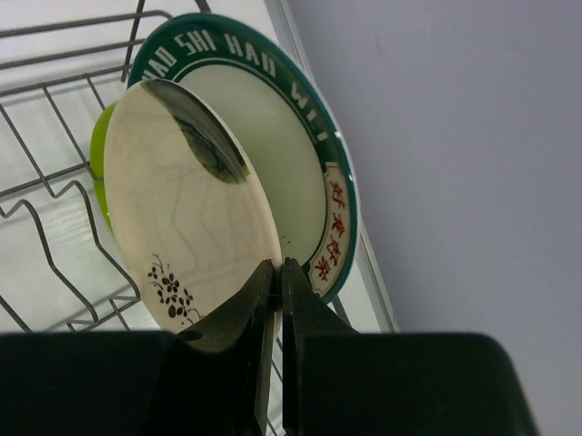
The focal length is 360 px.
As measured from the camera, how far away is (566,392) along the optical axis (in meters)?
0.371

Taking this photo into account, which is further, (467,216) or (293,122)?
(467,216)

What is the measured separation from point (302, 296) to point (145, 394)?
0.237ft

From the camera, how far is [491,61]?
0.305m

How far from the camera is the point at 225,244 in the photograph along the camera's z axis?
185mm

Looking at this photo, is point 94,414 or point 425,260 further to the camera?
point 425,260

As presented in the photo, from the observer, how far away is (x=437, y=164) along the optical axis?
380 millimetres

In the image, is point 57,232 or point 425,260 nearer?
point 57,232

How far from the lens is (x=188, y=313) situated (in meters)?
0.215

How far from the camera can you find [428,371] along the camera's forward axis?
0.032 metres

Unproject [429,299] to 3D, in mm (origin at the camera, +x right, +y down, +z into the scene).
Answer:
(175, 101, 459)

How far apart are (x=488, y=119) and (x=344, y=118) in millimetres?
171

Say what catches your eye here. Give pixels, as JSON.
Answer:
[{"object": "lime green plate", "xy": [98, 154]}]

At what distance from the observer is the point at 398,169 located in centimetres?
41.8

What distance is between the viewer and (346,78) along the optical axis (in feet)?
1.385

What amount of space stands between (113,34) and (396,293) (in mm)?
438

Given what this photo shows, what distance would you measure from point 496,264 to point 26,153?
434 mm

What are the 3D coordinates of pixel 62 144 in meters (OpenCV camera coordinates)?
(-0.178, -0.059, 0.274)
